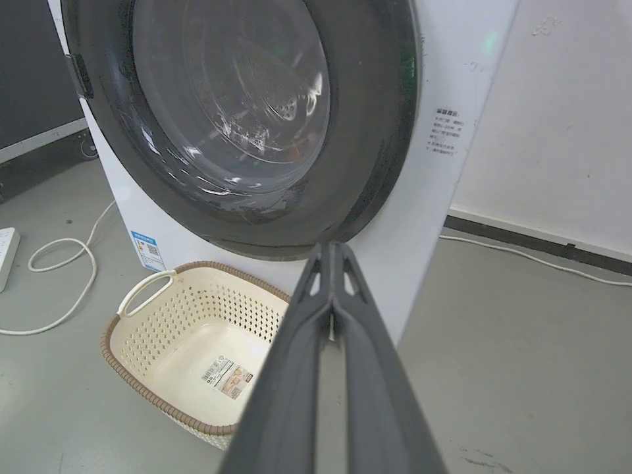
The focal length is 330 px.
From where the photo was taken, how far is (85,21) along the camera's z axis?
415mm

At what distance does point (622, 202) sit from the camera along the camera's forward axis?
75.9 cm

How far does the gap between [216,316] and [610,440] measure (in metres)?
0.774

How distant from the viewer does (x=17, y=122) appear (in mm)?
965

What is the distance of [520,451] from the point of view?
0.522m

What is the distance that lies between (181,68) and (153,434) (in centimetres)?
57.8

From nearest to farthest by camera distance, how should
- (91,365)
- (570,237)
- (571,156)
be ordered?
(91,365) < (571,156) < (570,237)

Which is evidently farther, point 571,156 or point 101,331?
point 571,156

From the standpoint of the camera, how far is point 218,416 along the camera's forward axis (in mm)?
548

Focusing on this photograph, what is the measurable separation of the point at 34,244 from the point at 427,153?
41.43 inches

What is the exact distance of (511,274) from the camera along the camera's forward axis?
0.847 metres

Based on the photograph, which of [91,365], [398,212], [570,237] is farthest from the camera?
[570,237]

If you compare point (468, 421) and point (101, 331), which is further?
point (101, 331)

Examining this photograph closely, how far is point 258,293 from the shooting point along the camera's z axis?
0.604 metres

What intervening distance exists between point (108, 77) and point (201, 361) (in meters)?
0.505

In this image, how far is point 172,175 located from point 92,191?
79.5cm

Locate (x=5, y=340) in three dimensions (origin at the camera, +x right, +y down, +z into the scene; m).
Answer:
(-0.641, 0.214, 0.653)

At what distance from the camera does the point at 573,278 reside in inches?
32.87

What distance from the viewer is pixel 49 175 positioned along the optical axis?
46.50 inches

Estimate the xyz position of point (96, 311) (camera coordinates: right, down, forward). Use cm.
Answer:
(-48.5, 16.5, 71.6)

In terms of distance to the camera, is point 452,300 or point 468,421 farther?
point 452,300

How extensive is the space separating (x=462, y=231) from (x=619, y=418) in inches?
22.05

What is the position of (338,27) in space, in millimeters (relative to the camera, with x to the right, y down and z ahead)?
(21, -200, 302)
